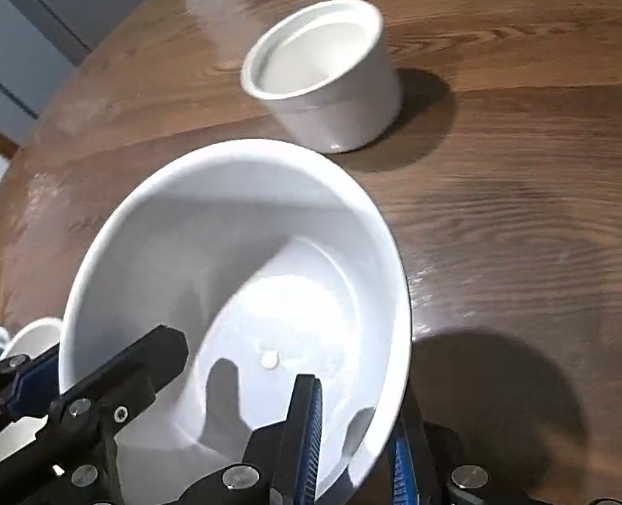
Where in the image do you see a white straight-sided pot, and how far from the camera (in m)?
(325,84), 0.20 meters
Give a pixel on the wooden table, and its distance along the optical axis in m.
(620,220), 0.17 meters
